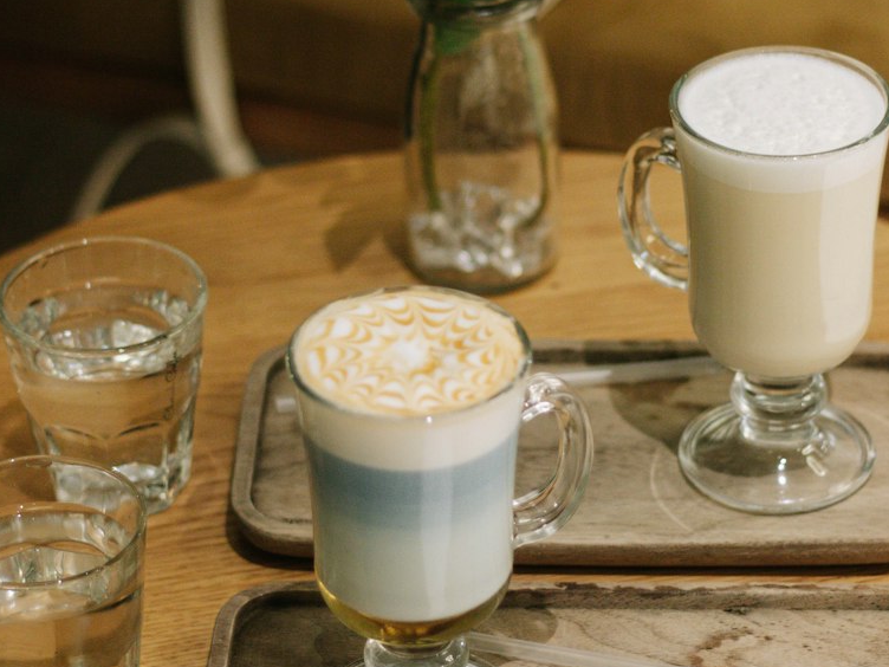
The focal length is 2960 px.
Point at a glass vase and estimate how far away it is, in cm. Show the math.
Position in the image: (482, 138)
Endpoints: (479, 292), (482, 1)
Span in the image = sqrt((482 - 479)**2 + (292 - 1)**2) = 291 px
True span ~ 11.4 cm
Distance = focal length * true span / span in the image = 2960 * 11.4 / 291 = 116.0 cm
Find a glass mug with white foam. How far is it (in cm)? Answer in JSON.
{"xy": [421, 517], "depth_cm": 89.3}
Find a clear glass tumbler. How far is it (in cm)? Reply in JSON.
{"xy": [43, 601], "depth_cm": 95.7}
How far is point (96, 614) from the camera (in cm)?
93.7
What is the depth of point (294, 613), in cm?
100.2
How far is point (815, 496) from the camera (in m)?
1.042
